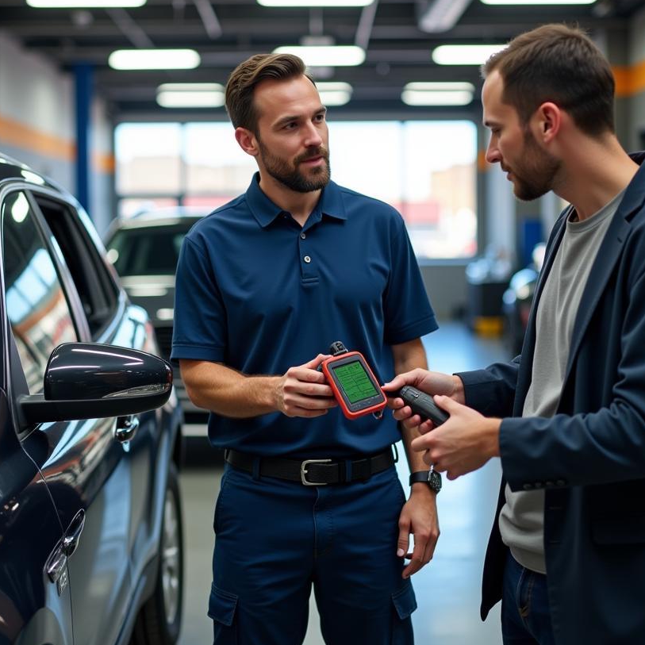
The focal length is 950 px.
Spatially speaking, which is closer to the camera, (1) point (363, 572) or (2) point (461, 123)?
(1) point (363, 572)

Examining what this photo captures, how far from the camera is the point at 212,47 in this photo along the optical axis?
43.9 feet

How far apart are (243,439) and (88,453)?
327 mm

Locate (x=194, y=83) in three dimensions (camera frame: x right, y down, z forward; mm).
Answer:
(-2047, -3827, 15101)

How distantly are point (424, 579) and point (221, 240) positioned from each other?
256cm

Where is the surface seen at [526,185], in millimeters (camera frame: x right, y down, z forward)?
(319, -215, 1493)

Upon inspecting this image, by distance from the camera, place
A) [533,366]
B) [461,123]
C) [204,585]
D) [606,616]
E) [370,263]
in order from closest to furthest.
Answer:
[606,616] → [533,366] → [370,263] → [204,585] → [461,123]

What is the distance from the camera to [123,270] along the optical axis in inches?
255

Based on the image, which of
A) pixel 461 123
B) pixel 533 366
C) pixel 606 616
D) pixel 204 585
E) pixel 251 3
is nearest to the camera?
pixel 606 616

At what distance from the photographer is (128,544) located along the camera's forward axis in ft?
7.59

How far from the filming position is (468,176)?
19.0 metres

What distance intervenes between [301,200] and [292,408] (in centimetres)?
51

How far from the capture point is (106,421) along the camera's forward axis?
220cm

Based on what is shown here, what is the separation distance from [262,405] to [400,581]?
48 cm

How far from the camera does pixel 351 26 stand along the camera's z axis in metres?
12.4

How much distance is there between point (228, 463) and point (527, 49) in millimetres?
1044

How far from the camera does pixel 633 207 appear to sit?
1391mm

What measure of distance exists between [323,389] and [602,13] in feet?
34.9

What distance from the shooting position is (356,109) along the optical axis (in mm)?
18301

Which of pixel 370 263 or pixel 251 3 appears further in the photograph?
pixel 251 3

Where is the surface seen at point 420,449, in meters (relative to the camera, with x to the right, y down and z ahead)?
(0.15, 0.19, 1.42)

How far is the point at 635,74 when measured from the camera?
11.8 metres

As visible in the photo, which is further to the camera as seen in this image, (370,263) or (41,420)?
(370,263)
